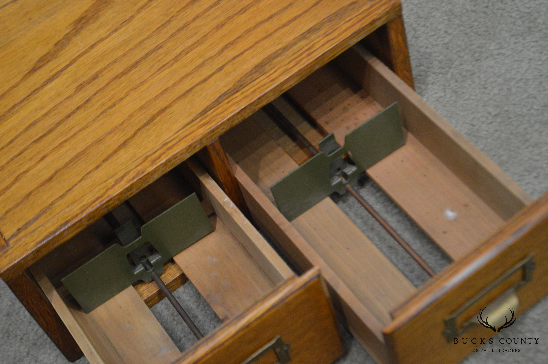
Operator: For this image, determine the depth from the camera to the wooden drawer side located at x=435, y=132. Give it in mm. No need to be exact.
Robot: The wooden drawer side located at x=435, y=132 sits about 962 mm away.
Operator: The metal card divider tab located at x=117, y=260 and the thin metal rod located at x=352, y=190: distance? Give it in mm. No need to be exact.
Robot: I get 225 mm.
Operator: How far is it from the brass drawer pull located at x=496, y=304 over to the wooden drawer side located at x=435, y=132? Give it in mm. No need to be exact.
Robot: 170 mm
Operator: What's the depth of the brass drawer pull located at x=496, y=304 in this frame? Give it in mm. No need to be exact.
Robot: Looks like 880 mm.
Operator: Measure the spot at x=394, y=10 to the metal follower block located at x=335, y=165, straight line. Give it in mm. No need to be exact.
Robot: Looks like 150 mm.
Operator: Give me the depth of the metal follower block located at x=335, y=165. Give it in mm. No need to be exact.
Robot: Maybe 990 mm.
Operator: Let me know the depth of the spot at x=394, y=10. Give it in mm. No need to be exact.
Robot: Estimated at 952 mm.
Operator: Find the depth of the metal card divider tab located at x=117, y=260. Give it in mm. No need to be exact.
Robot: That's 971 mm.
